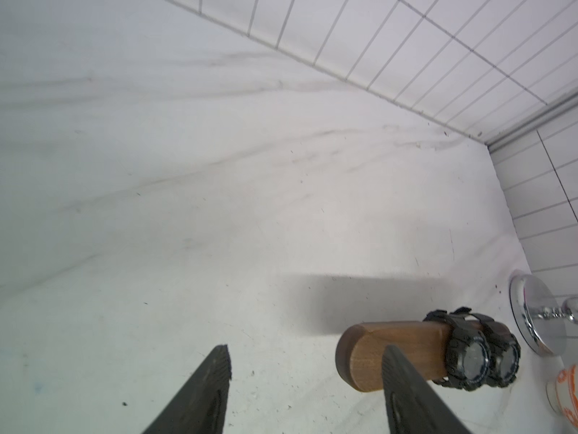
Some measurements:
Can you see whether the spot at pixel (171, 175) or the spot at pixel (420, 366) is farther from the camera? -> The spot at pixel (171, 175)
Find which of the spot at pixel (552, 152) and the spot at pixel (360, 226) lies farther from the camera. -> The spot at pixel (552, 152)
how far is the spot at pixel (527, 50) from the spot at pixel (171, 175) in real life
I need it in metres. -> 0.666 meters
